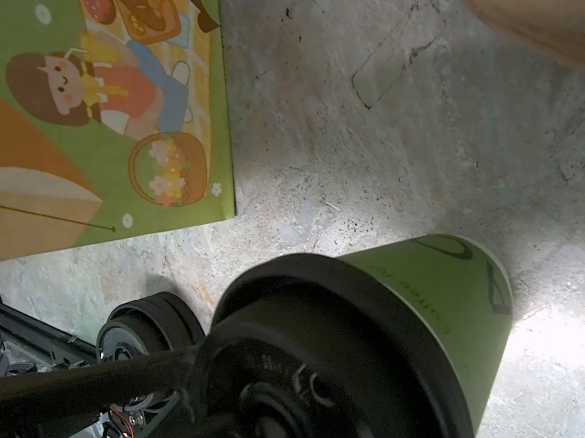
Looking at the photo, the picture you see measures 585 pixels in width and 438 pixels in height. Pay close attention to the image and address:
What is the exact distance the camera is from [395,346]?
89 mm

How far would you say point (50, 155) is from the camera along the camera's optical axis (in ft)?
0.702

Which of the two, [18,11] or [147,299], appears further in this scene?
[147,299]

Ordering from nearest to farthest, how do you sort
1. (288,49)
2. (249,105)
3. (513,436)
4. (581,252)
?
(581,252)
(513,436)
(288,49)
(249,105)

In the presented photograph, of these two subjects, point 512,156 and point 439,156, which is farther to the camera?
point 439,156

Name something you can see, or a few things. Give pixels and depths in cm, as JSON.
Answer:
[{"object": "black lid", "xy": [345, 348], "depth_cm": 8.9}]

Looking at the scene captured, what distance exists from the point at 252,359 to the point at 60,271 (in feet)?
1.542

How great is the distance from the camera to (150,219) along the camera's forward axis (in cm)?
25.1

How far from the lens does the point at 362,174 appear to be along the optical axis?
0.213m

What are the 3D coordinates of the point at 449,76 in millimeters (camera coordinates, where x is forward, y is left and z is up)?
(172, -73, 62)

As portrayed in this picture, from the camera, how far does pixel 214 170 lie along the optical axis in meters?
0.276

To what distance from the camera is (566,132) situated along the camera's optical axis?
0.458 ft

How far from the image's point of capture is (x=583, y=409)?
0.473 feet

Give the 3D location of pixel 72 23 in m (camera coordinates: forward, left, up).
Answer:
(0.212, 0.092, 0.079)

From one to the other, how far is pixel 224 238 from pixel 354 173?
0.125 m

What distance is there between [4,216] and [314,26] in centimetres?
16.5

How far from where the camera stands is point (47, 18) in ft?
0.676

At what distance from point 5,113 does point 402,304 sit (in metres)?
0.185
